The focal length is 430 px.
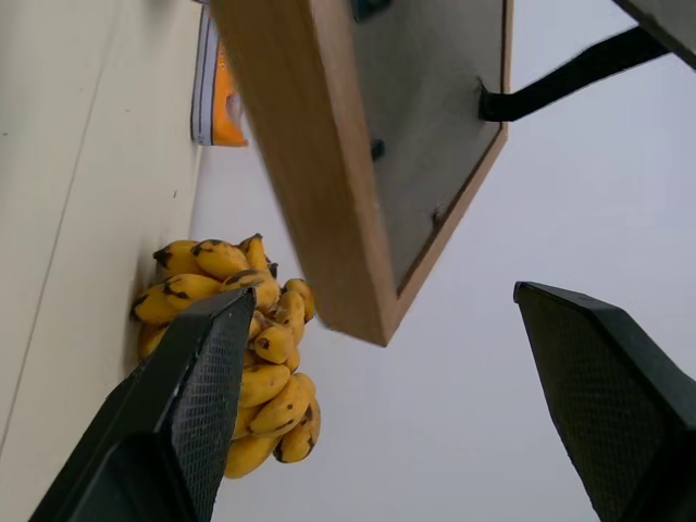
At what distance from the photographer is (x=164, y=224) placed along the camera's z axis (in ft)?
1.620

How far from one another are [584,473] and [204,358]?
0.228 ft

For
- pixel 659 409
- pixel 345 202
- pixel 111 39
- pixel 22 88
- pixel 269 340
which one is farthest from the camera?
pixel 269 340

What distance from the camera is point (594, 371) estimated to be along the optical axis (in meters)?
0.073

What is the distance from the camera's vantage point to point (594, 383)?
0.073 m

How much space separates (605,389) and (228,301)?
7.0 cm

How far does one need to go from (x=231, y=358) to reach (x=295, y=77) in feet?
0.191

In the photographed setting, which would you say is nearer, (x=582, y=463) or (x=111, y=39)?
(x=582, y=463)

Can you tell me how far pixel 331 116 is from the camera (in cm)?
8.9

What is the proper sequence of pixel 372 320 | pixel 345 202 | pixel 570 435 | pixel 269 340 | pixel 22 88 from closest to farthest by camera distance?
pixel 570 435
pixel 345 202
pixel 372 320
pixel 22 88
pixel 269 340

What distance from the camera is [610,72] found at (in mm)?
128

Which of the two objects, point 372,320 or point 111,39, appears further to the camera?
point 111,39

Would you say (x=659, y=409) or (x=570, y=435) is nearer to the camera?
(x=659, y=409)

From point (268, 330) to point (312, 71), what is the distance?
348 mm

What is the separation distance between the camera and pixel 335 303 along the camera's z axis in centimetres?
13.1

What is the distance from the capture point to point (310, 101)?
0.088 meters

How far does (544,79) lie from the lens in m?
0.153

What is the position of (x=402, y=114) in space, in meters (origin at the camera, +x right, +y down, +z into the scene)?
(0.016, -0.042, 0.120)

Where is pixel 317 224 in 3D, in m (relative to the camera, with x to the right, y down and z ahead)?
(-0.007, -0.010, 0.111)

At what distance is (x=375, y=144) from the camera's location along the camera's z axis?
0.353 feet

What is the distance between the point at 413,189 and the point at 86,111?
0.227 metres

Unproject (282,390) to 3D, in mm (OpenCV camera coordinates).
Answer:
(-62, 127, 421)

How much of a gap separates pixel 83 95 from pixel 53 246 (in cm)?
9.3
